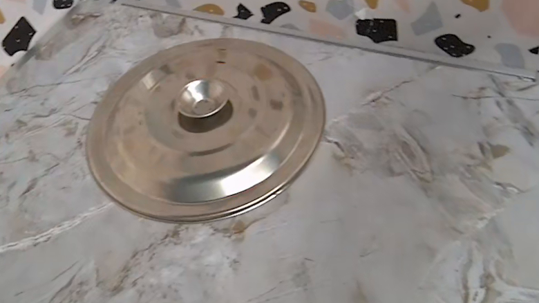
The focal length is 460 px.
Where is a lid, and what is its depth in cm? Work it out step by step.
Pixel: (204, 133)
Edges: (91, 168), (320, 91)
Span in the image = sqrt((320 - 91)**2 + (168 - 91)**2) = 242 px
Actual span ~ 25.6 cm
Depth = focal length * actual span / span in the image = 460 * 25.6 / 242 = 48.7 cm
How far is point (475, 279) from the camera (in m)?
0.382
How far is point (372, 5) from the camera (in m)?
0.593
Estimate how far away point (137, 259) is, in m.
0.419
